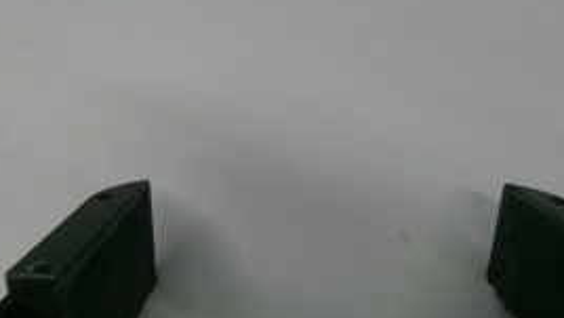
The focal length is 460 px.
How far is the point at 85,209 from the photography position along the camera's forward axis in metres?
0.076

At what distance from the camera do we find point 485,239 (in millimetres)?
107

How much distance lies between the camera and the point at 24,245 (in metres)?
0.105

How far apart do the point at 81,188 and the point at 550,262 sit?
0.102 metres

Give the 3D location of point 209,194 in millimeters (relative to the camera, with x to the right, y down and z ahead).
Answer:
(-18, 9, 112)

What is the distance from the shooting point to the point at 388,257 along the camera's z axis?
4.11 inches

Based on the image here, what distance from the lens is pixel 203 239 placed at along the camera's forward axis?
0.106 metres

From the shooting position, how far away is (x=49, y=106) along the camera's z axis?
126mm

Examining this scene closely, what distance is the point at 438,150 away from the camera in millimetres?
119

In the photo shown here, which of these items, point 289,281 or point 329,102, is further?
point 329,102

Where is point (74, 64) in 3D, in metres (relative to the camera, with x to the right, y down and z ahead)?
(-0.061, -0.028, 0.134)

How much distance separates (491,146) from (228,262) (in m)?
0.074

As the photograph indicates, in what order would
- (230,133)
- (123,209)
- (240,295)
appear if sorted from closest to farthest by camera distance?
(123,209) < (240,295) < (230,133)

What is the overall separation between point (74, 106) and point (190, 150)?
0.120 ft

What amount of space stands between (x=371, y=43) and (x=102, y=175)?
0.280ft

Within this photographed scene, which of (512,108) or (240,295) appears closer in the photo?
(240,295)

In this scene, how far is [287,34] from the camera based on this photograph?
0.140m

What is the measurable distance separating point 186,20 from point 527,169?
0.349 ft

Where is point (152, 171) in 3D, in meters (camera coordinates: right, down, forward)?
(-0.033, 0.003, 0.116)

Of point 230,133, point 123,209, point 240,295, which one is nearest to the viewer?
point 123,209

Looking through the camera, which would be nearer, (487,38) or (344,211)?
(344,211)

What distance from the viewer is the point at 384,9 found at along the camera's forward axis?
0.479 feet
